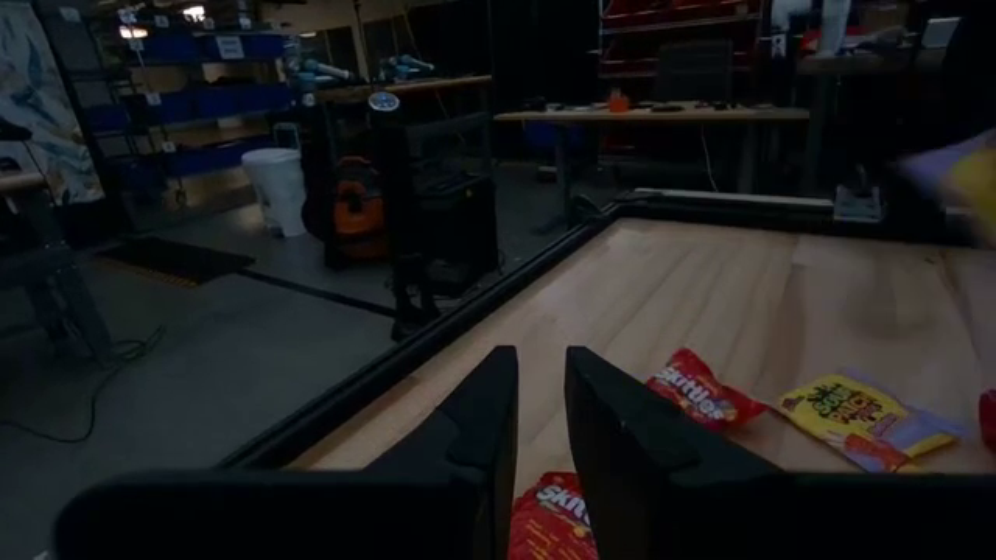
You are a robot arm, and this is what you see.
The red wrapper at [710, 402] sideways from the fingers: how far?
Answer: 13.0 centimetres right
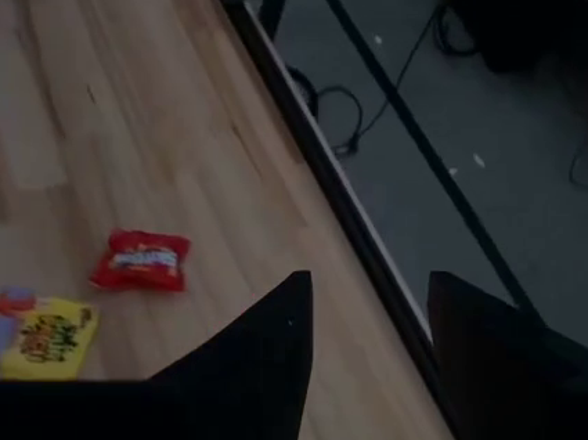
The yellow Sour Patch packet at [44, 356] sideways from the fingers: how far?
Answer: 24.4 centimetres left
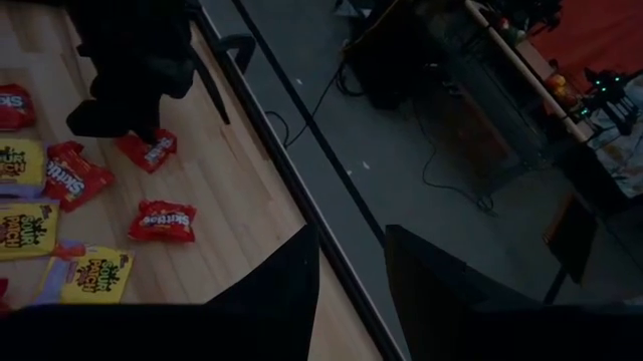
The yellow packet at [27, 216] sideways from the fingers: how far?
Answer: 34.0 centimetres left
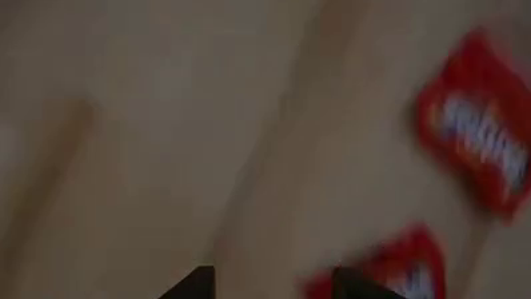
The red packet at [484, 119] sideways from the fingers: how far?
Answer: 12.0 centimetres right
